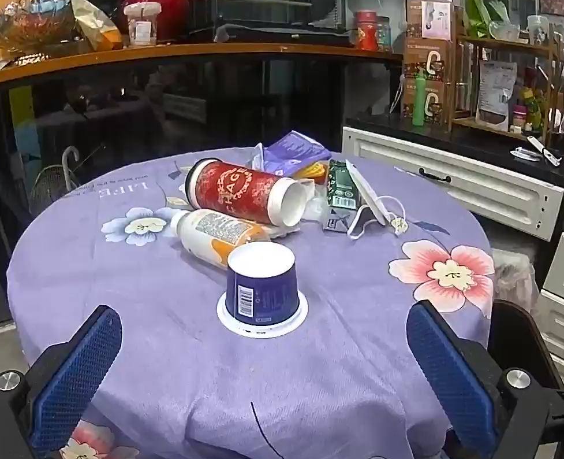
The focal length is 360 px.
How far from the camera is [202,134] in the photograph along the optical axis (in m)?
2.036

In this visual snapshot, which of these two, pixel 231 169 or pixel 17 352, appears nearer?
pixel 231 169

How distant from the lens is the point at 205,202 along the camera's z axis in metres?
0.509

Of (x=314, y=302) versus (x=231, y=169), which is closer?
(x=314, y=302)

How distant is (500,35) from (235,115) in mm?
1379

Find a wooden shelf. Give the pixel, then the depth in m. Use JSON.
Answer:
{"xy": [171, 57], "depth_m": 0.777}

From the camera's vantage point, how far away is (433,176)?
97.5 centimetres

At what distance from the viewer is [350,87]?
1.655 metres

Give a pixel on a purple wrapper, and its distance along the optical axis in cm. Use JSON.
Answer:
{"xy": [295, 152], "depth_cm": 60.8}

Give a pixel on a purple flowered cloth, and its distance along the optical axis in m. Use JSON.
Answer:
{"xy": [205, 366], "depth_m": 0.281}

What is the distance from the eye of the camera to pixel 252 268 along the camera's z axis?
31.8cm

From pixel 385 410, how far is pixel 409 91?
49.35 inches

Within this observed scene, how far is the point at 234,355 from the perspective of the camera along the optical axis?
29.6cm

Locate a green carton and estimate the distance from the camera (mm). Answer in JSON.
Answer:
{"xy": [339, 193], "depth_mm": 496}

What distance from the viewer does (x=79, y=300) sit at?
1.136 feet

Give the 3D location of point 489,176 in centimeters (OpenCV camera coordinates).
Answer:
(57.0, -13.4, 84.5)

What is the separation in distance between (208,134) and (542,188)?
1.750m

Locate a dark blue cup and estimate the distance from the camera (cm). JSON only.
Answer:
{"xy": [262, 291], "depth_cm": 31.1}

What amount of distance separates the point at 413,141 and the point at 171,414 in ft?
3.328

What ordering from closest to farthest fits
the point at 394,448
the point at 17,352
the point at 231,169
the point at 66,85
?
the point at 394,448 → the point at 231,169 → the point at 17,352 → the point at 66,85

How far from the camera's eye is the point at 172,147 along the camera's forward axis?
2.135 m

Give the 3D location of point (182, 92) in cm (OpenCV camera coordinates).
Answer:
(-66.8, -91.2, 218.7)

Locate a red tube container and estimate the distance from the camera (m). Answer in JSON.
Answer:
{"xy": [243, 191], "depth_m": 0.469}
